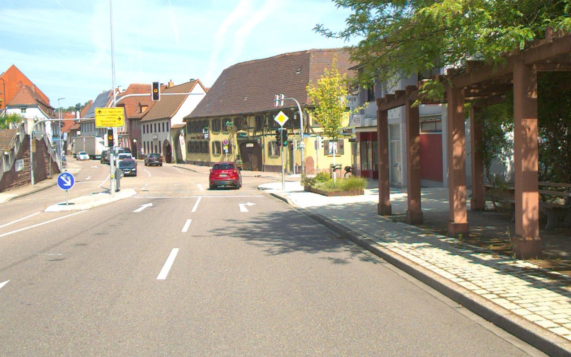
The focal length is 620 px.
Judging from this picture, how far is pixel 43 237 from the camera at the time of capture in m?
13.0

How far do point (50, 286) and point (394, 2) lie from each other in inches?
256

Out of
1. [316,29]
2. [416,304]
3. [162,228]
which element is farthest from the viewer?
[162,228]

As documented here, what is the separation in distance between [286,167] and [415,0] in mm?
54448

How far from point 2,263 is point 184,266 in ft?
9.46

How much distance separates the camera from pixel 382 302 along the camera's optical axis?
7134 millimetres

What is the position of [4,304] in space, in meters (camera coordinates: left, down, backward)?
(3.07, 1.31, -6.78)

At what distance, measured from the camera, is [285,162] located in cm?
6449

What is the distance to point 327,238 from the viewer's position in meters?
13.2

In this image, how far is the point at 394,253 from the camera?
33.3 feet

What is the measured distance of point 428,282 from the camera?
8.40 meters

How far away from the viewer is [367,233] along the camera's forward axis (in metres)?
12.8

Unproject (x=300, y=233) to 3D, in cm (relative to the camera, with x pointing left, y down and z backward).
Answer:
(-33, 117, -1395)

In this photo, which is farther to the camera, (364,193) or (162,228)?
(364,193)

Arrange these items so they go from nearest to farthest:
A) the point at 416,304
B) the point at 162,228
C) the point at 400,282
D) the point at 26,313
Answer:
1. the point at 26,313
2. the point at 416,304
3. the point at 400,282
4. the point at 162,228

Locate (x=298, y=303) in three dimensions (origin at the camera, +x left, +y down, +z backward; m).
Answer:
(-0.15, 1.34, -7.11)

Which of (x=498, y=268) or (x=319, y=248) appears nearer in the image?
(x=498, y=268)

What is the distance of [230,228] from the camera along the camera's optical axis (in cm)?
1506

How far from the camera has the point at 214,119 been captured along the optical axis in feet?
248

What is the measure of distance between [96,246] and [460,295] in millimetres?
6901

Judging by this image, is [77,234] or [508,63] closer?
[508,63]

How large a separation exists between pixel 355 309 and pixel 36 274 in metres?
4.60

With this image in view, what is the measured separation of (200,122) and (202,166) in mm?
6486
